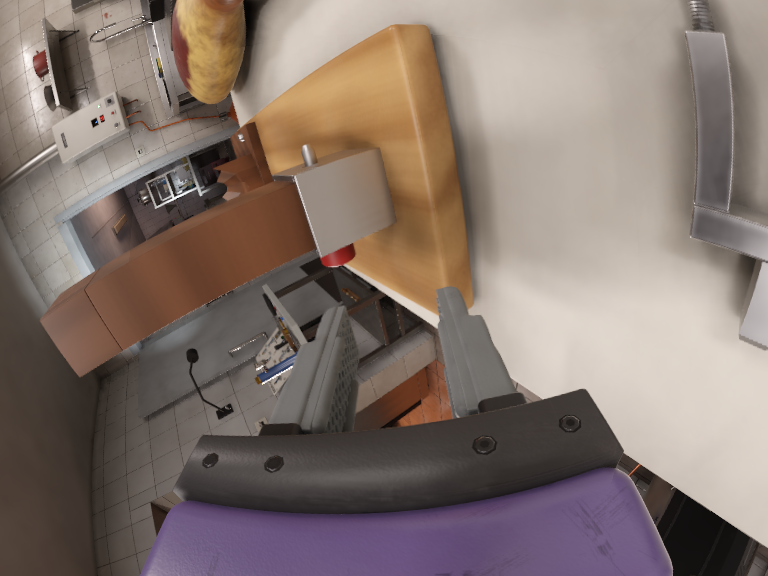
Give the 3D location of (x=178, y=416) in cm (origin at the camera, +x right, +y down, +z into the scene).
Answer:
(-142.0, 88.8, 181.3)

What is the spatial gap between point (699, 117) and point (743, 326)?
72 millimetres

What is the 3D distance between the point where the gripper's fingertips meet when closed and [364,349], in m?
1.990

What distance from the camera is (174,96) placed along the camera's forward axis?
1.461 metres

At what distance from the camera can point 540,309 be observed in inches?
6.82

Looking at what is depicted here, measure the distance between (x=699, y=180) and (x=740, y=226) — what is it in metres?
0.020

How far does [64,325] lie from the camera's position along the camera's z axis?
109 mm

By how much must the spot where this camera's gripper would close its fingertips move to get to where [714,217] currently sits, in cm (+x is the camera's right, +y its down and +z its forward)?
(10.0, -3.9, -8.9)

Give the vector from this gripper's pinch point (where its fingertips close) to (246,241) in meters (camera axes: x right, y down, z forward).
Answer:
(-0.077, -0.041, 0.006)

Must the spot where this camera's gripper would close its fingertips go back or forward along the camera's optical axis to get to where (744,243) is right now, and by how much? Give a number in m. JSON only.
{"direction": "back", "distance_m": 0.097}

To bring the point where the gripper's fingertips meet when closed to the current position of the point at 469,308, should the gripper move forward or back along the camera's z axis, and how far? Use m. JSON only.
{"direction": "forward", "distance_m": 0.062}

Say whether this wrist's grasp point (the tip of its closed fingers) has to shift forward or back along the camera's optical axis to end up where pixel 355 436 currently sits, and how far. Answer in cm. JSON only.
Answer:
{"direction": "back", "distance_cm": 8.9}

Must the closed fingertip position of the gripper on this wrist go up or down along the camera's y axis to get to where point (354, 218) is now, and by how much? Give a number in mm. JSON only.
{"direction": "up", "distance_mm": 57}

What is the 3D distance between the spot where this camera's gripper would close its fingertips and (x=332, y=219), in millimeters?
69

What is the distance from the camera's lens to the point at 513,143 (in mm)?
138

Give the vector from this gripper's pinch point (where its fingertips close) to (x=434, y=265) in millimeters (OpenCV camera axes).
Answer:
(24, -30, 39)

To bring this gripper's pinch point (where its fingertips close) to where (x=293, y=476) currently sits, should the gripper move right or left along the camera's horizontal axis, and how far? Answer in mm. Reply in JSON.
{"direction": "left", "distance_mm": 24}

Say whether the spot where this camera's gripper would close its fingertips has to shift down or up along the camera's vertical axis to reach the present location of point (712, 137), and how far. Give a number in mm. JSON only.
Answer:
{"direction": "up", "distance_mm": 61}

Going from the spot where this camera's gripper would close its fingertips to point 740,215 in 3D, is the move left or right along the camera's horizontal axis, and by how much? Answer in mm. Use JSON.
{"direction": "right", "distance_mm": 106}
